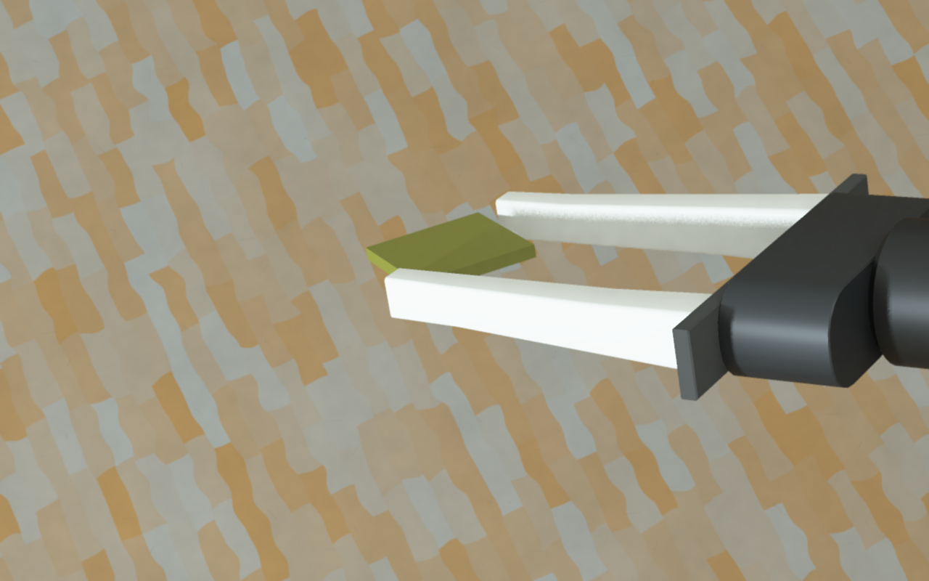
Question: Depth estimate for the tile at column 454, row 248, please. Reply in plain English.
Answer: Maybe 0.88 m.

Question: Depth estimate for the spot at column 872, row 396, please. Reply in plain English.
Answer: Maybe 1.94 m.

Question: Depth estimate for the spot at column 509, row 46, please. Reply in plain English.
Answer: Maybe 2.09 m.

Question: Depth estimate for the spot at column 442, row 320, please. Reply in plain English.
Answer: Maybe 0.85 m.

